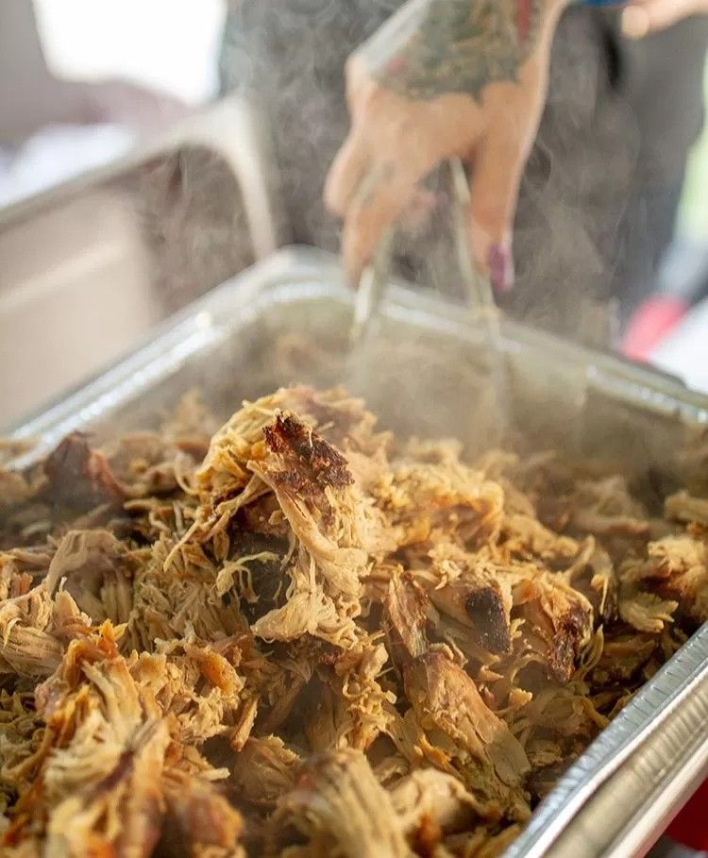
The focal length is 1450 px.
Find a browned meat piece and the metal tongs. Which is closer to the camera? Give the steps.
Browned meat piece: pixel (467, 729), depth ≈ 56.2 cm
Metal tongs: pixel (469, 282), depth ≈ 75.9 cm
Compare the depths: 56.2 < 75.9
Closer to the camera: browned meat piece
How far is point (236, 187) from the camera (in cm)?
93.5
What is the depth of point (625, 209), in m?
0.875
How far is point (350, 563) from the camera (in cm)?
57.2
